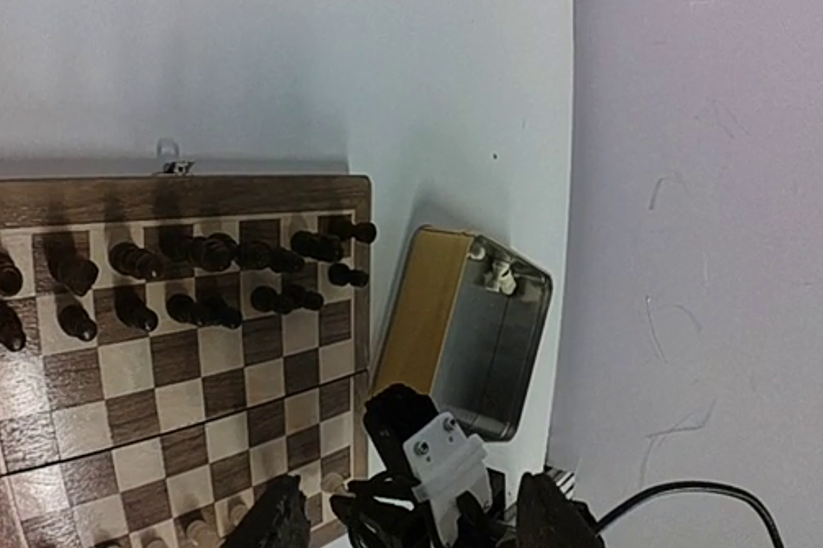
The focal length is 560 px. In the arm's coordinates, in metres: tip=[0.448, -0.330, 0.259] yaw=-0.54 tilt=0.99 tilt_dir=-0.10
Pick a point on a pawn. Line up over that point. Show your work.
Pawn: pixel (74, 318)
Going straight down, the gripper lands at: (39, 303)
Gap right in the picture ≈ 0.014 m
Gap up in the picture ≈ -0.008 m
Picture right, in the arm's axes = (cos(yaw), sin(yaw)) = (cos(-0.54), sin(-0.54)) = (0.858, -0.514)
Picture up, in the arm's axes = (-sin(yaw), cos(yaw)) = (0.514, 0.858)
Move = gap right * picture right + gap up * picture up = 0.014 * (0.858, -0.514) + (-0.008) * (0.514, 0.858) = (0.008, -0.014) m
Target = tip + move = (0.448, -0.330) + (0.008, -0.014) = (0.456, -0.344) m
Length of the move = sqrt(0.008^2 + (-0.014)^2) = 0.016 m
Lined up already (within 0.02 m)? 0.016 < 0.02, so yes
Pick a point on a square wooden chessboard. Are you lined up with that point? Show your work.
Square wooden chessboard: pixel (125, 437)
Going straight down, the gripper lands at: (39, 303)
Gap right in the picture ≈ 0.037 m
Gap up in the picture ≈ -0.081 m
Picture right, in the arm's axes = (cos(yaw), sin(yaw)) = (cos(-0.54), sin(-0.54)) = (0.858, -0.514)
Picture up, in the arm's axes = (-sin(yaw), cos(yaw)) = (0.514, 0.858)
Move = gap right * picture right + gap up * picture up = 0.037 * (0.858, -0.514) + (-0.081) * (0.514, 0.858) = (-0.010, -0.089) m
Target = tip + move = (0.448, -0.330) + (-0.010, -0.089) = (0.438, -0.419) m
Length of the move = sqrt((-0.010)^2 + (-0.089)^2) = 0.090 m
Lined up (within 0.02 m)? 0.090 >= 0.02, so no
